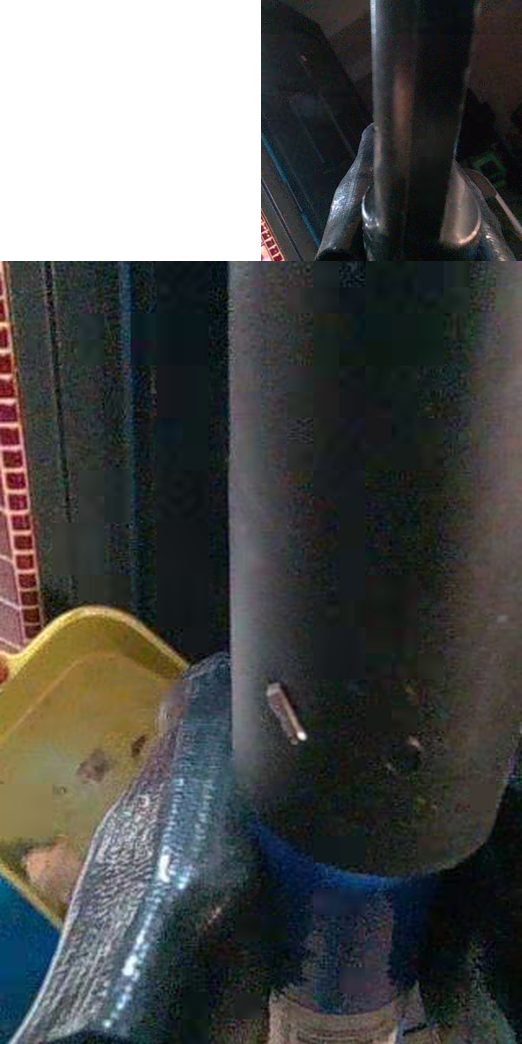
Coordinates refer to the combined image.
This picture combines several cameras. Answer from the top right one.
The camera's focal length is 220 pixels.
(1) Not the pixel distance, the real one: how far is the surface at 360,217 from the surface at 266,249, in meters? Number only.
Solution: 0.601
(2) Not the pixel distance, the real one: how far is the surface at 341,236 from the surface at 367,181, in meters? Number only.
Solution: 0.016
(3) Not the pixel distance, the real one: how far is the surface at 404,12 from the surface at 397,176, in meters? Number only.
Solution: 0.035
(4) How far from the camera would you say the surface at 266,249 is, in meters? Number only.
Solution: 0.515
